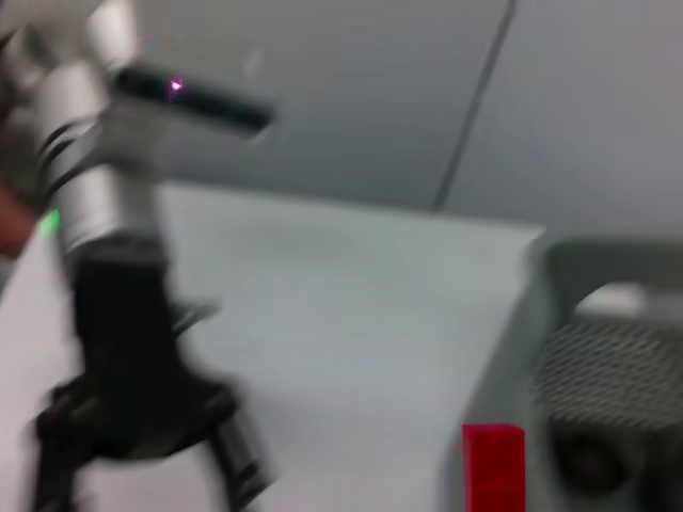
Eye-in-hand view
From the lens, the point at column 326, row 37 is about 66.6 centimeters away.
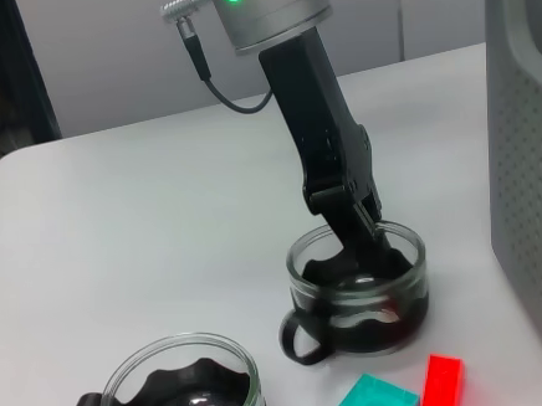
From the lens, the point at column 143, row 4 is about 74.9 centimeters away.
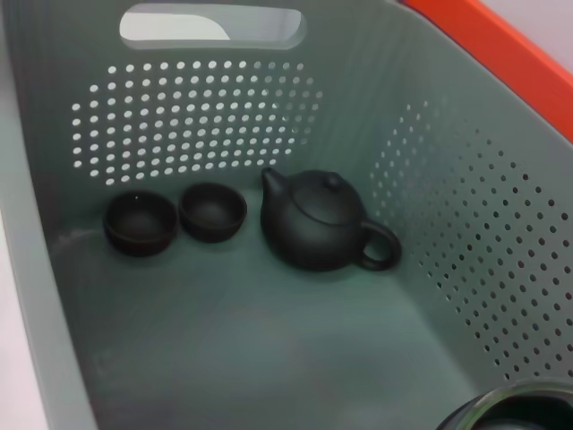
From the lens, the point at column 208, row 76 is about 33.7 centimeters away.
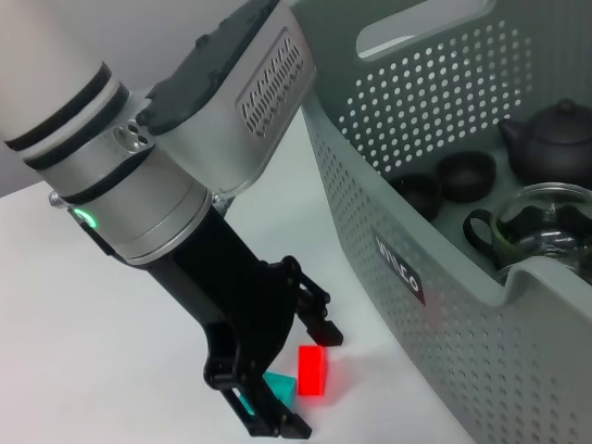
From the lens, the point at column 550, row 180 is about 48.8 centimeters away.
